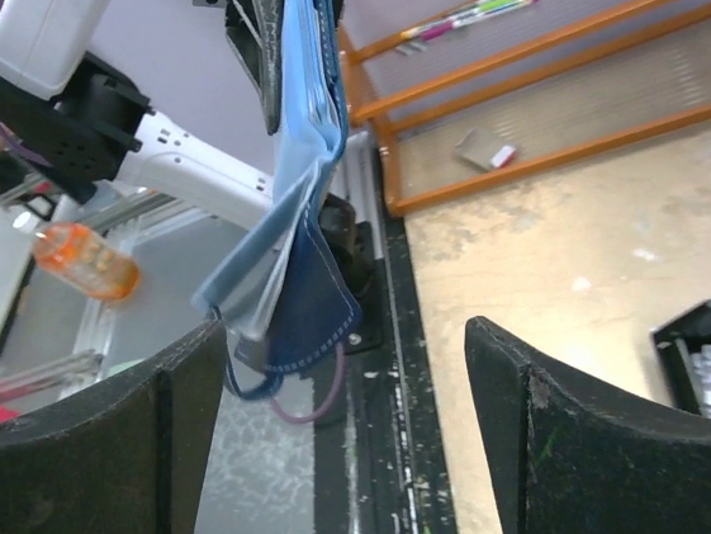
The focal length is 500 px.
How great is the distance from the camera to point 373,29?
671 mm

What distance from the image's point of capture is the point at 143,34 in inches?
26.46

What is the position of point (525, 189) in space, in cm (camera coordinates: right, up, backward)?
(21.6, 9.8, -63.5)

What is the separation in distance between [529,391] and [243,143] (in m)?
0.793

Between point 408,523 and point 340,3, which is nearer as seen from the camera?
point 340,3

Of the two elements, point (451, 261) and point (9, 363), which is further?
point (9, 363)

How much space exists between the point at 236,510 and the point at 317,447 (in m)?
0.121

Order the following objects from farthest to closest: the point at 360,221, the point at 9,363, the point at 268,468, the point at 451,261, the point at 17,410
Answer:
1. the point at 9,363
2. the point at 17,410
3. the point at 360,221
4. the point at 451,261
5. the point at 268,468

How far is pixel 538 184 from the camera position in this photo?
2.071ft

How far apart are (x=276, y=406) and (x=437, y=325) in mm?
221

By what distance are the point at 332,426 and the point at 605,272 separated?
34.5cm

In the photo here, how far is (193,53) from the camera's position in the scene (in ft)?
2.288

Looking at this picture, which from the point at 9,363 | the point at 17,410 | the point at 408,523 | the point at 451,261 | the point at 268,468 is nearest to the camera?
the point at 408,523

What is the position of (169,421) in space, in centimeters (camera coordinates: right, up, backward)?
(-3.8, -3.2, -10.0)

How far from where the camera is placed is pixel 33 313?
2578 mm

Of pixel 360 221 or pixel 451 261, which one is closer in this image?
pixel 451 261

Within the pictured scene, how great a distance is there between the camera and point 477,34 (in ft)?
2.028

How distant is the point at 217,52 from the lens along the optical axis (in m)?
0.698

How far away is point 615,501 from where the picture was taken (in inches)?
2.61

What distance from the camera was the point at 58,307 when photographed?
2.481m

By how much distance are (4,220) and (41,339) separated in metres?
0.830

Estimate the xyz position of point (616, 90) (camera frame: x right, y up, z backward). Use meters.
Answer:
(0.341, 0.230, -0.651)

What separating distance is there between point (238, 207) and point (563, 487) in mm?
469
